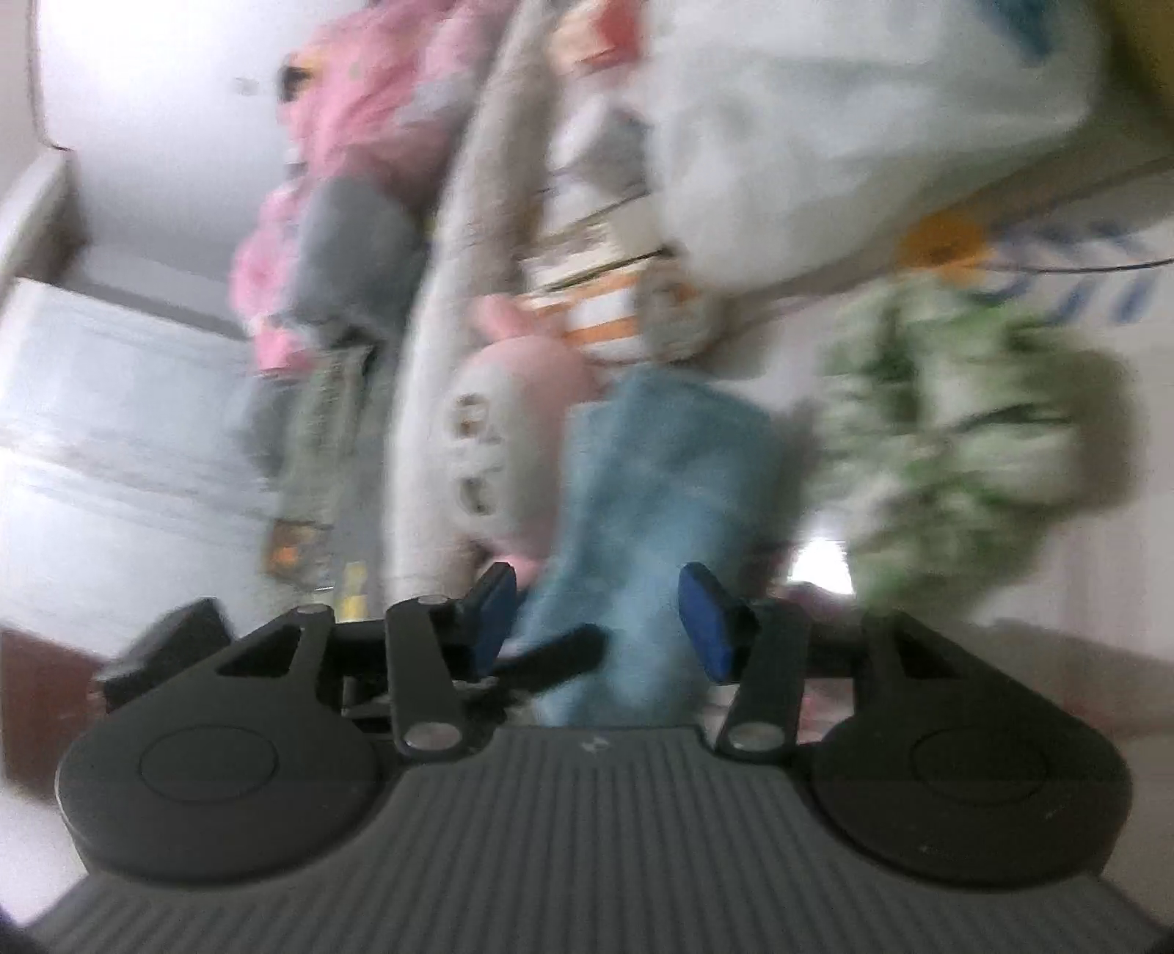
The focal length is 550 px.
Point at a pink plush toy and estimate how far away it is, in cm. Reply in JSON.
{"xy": [507, 402], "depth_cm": 20.0}
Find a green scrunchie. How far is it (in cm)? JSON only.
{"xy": [947, 428], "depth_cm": 10.7}
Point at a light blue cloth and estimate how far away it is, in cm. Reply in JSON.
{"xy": [670, 468], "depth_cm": 16.5}
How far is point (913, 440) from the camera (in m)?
0.117
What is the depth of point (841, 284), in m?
0.172
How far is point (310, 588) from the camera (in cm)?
55.7
